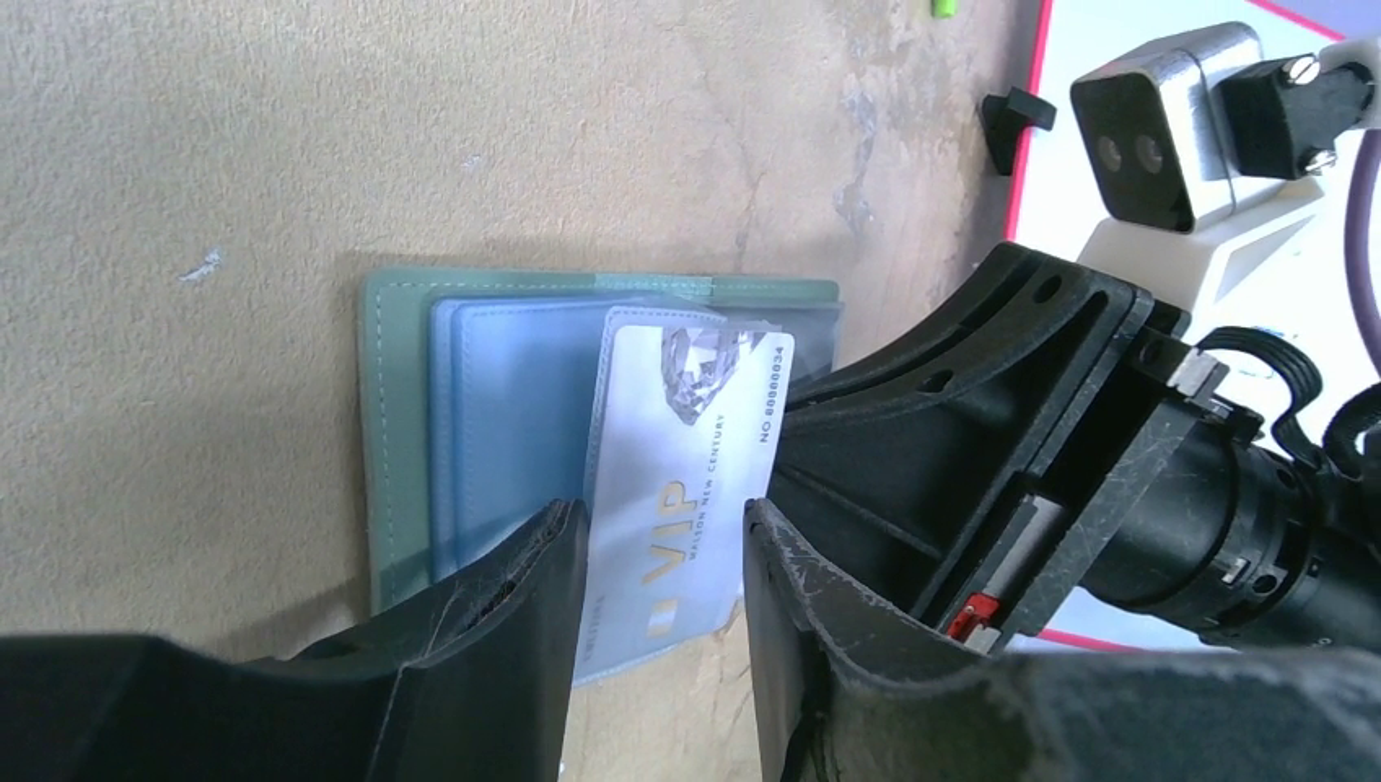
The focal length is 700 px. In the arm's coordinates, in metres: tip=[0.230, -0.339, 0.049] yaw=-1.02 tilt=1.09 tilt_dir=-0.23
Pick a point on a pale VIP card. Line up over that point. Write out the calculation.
Pale VIP card: pixel (688, 432)
Spot straight below the gripper: (628, 507)
Gap right in the image ~ 0.013 m
Gap up in the image ~ 0.015 m
Image right, in the arm's axes = (cos(yaw), sin(yaw)) = (cos(-1.02), sin(-1.02)) = (0.523, -0.852)
Image up, in the arm's axes = (-sin(yaw), cos(yaw)) = (0.852, 0.523)
Move = gap right * image right + gap up * image up = 0.013 * (0.523, -0.852) + 0.015 * (0.852, 0.523) = (0.020, -0.003) m
Goal = tip + move = (0.230, -0.339) + (0.020, -0.003) = (0.250, -0.342) m
Distance to move = sqrt(0.020**2 + (-0.003)**2) = 0.02022 m
Lined up already (within 0.02 m)? 0.02022 >= 0.02, so no
